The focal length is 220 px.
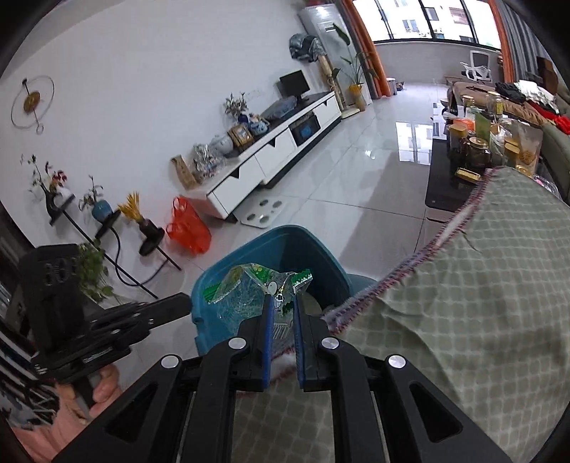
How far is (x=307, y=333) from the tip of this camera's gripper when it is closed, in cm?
4.5

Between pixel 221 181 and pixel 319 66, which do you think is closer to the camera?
pixel 221 181

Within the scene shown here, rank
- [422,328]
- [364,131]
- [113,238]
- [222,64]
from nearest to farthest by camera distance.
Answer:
[422,328] → [113,238] → [222,64] → [364,131]

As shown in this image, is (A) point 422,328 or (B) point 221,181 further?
(B) point 221,181

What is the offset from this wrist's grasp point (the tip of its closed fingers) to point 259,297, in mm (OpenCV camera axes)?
(-15, -3, 11)

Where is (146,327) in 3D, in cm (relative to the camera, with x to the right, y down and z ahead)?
(-10.8, 6.5, 14.3)

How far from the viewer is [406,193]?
1159 millimetres

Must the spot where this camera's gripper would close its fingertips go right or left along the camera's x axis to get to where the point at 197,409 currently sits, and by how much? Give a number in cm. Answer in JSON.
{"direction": "left", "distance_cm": 2.4}

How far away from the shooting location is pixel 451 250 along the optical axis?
0.426 ft

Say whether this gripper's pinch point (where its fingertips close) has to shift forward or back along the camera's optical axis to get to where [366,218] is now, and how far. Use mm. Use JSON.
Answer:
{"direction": "forward", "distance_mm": 1036}

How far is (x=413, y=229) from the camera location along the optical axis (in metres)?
0.98

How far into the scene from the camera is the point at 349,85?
2.23 m

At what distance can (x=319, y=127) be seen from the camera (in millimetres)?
1968

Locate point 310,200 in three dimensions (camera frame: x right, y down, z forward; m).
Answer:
(0.201, -0.308, 1.464)

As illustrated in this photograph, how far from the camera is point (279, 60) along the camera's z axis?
1.78m

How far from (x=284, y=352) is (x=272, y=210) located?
1446 mm

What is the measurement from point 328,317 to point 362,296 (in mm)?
27

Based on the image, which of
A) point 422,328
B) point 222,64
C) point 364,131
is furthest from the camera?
point 364,131

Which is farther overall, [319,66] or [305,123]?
[319,66]

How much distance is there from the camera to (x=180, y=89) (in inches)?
48.46

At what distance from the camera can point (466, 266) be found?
0.12 metres

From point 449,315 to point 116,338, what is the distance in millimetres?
222

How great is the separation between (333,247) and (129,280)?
1.37m

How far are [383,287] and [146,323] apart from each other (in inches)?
7.18

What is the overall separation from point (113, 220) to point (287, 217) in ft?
3.59

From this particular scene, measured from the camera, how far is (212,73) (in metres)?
1.36

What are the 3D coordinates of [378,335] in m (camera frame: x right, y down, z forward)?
(0.059, 0.055, 0.117)
